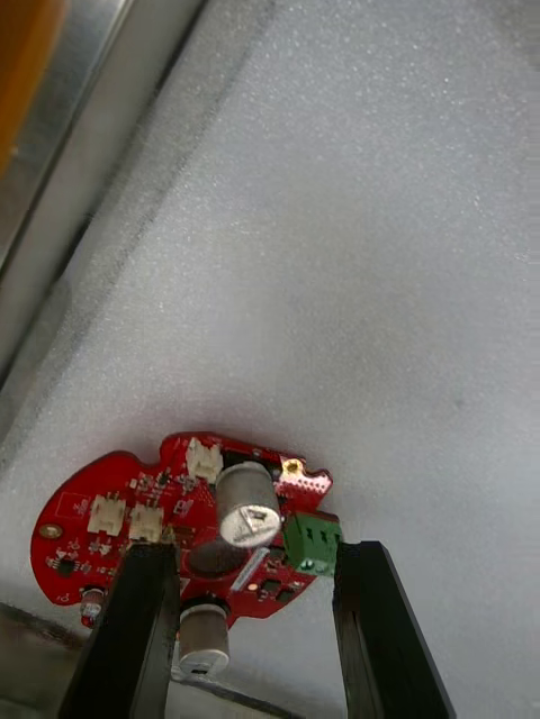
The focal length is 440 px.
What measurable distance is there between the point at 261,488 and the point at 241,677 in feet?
0.395

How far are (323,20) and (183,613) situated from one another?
0.167 meters

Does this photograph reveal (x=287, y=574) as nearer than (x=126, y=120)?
No

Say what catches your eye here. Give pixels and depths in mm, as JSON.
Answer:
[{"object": "round red circuit board", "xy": [125, 504], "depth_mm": 119}]

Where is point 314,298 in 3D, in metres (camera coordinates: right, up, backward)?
(0.014, 0.013, -0.110)

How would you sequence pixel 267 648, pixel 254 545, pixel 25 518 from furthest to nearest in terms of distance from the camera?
pixel 267 648 → pixel 25 518 → pixel 254 545

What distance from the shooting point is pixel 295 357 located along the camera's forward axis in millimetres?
117

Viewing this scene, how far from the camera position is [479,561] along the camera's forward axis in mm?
154

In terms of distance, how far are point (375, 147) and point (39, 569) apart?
0.471ft

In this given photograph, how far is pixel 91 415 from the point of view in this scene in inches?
4.81

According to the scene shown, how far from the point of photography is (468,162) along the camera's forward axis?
0.321ft

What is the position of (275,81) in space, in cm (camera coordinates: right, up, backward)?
(0.3, 5.5, -9.0)

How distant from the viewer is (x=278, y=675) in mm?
179

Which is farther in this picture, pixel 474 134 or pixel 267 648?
pixel 267 648

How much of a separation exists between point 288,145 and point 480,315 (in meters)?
0.065

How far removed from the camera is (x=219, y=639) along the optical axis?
0.453ft

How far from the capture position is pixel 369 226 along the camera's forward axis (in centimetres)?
10.3

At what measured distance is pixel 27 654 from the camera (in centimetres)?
15.4
